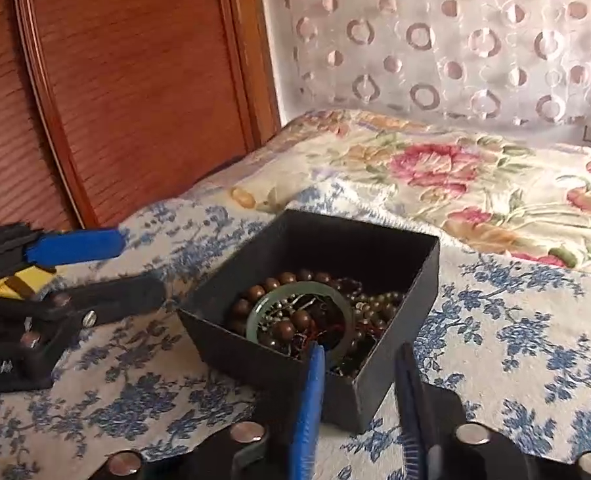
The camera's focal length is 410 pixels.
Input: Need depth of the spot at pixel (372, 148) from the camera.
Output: 126.6 centimeters.
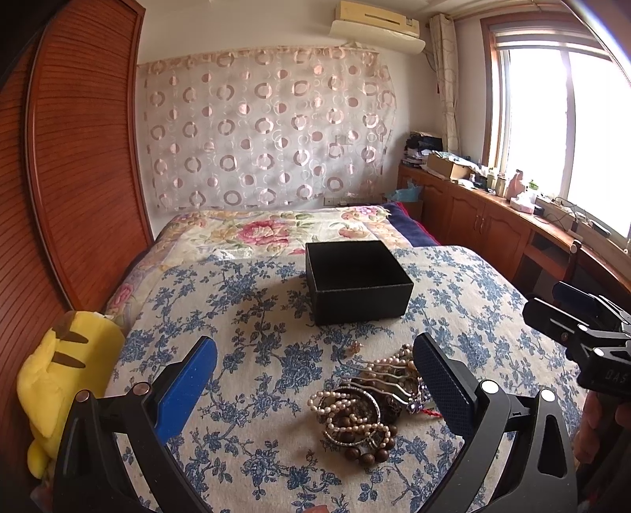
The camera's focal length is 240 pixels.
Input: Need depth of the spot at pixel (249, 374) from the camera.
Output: 24.3 centimeters.
